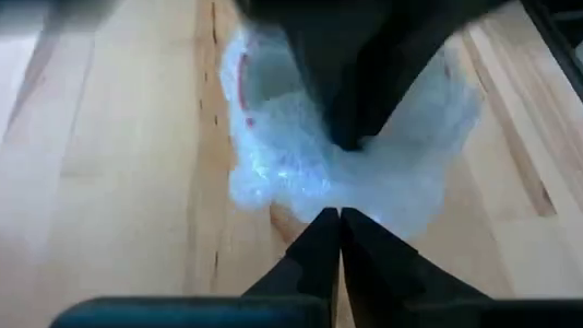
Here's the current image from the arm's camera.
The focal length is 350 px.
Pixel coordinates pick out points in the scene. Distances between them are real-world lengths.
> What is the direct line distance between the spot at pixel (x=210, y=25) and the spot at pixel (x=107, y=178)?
The spot at pixel (x=210, y=25) and the spot at pixel (x=107, y=178) sit about 15.3 centimeters from each other.
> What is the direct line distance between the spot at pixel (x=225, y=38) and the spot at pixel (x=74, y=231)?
The spot at pixel (x=225, y=38) and the spot at pixel (x=74, y=231) sit about 18.1 centimeters from each other.
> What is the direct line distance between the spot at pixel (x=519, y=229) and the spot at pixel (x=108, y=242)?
The spot at pixel (x=519, y=229) and the spot at pixel (x=108, y=242) sit about 25.5 centimeters from each other.
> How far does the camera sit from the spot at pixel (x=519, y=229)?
The camera depth at the spot at pixel (x=519, y=229) is 21.5 centimeters.
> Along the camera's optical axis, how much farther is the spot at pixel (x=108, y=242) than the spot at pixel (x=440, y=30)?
The difference in camera distance, the spot at pixel (x=108, y=242) minus the spot at pixel (x=440, y=30), is 13.5 centimeters.
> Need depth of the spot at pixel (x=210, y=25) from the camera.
The spot at pixel (x=210, y=25) sits 30.4 centimeters from the camera.
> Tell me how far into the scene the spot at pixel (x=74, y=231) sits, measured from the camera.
The camera is separated from the spot at pixel (x=74, y=231) by 22.3 centimeters.
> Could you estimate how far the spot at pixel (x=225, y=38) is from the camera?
From the lens, the spot at pixel (x=225, y=38) is about 29.7 centimeters away.
